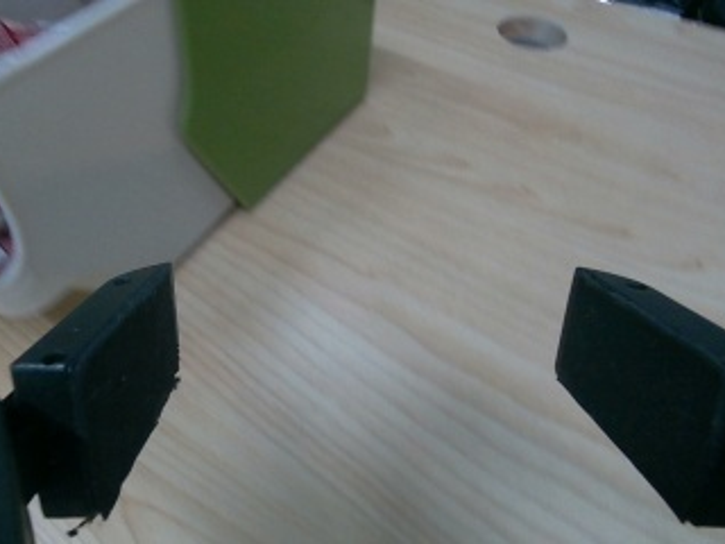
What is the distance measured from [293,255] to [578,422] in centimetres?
13.4

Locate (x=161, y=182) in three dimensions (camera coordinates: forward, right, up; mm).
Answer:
(181, -76, 34)

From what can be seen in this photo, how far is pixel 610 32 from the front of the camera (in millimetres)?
376

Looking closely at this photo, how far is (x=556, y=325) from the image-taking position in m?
0.215

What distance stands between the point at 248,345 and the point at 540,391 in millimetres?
116

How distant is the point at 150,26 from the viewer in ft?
0.466

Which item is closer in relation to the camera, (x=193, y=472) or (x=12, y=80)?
(x=12, y=80)

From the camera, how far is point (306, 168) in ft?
0.865

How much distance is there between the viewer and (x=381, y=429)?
181 millimetres

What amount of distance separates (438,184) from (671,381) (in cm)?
20.1

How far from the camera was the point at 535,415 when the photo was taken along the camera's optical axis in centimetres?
18.9

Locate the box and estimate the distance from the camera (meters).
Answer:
[82, 171], 0.144 meters

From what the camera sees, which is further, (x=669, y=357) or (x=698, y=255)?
(x=698, y=255)

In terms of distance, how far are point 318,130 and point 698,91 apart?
25.0 cm

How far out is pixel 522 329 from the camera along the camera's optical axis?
0.696 ft

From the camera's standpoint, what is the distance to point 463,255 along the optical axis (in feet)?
0.770

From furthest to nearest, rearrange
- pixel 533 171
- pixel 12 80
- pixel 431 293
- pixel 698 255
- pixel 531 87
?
pixel 531 87 > pixel 533 171 > pixel 698 255 > pixel 431 293 > pixel 12 80

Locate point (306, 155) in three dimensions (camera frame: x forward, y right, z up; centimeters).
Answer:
(27.0, -3.1, 6.4)
